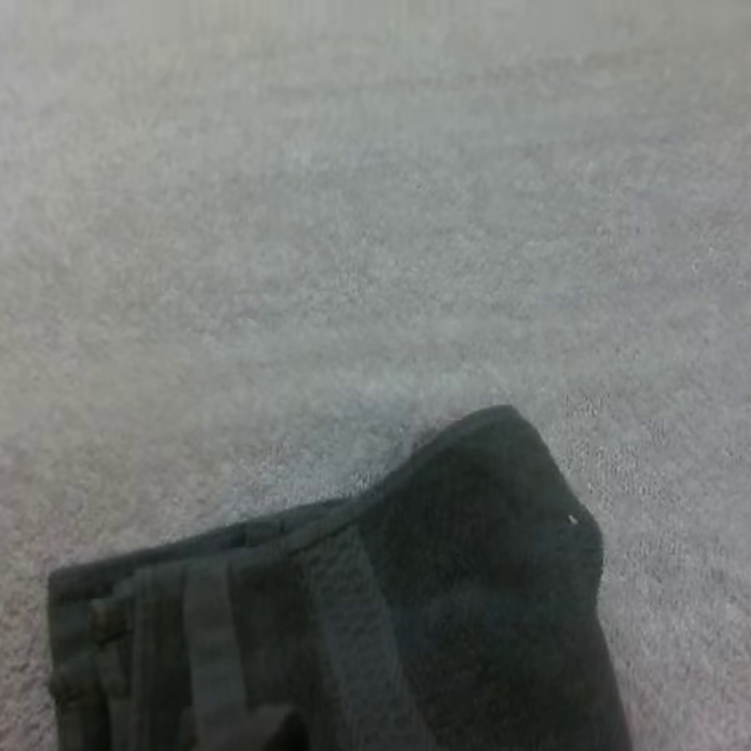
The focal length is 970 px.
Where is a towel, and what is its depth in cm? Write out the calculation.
Pixel: (455, 591)
Opposite edges: (50, 579), (600, 579)
Size in pixels = 600 - 50 = 550 px
Real size ~ 21.9 cm
Depth = focal length * real size / size in pixels = 970 * 21.9 / 550 = 38.6 cm
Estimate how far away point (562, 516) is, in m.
0.357
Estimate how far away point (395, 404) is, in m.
0.436
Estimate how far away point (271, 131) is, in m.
0.482
